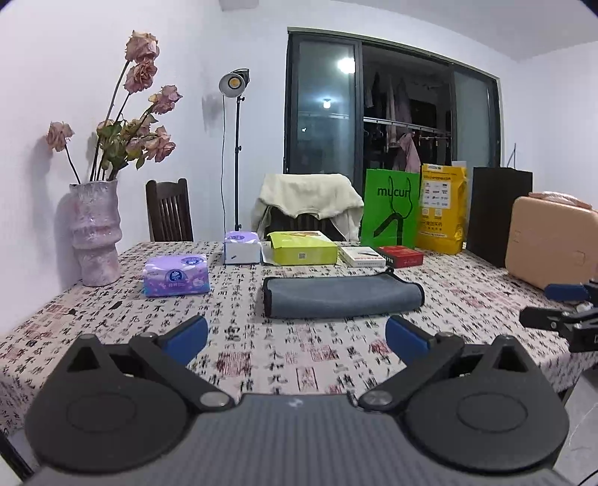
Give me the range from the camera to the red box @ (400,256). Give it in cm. It's roughly 72.4 cm from the lens.
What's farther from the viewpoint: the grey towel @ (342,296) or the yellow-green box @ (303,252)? The yellow-green box, I'd say.
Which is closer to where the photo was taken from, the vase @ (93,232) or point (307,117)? The vase @ (93,232), by the look of it.
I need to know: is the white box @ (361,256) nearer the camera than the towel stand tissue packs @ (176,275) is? No
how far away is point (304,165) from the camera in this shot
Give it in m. Roughly 2.327 m.
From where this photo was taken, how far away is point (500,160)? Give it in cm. 233.8 cm from the camera.
